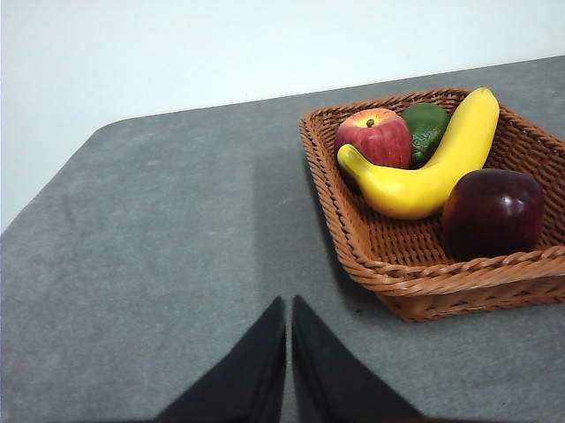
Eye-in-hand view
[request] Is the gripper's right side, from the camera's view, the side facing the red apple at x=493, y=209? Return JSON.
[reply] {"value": "yes"}
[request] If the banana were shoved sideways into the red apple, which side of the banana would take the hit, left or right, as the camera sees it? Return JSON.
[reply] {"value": "right"}
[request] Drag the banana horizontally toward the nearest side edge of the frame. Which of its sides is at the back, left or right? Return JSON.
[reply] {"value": "left"}
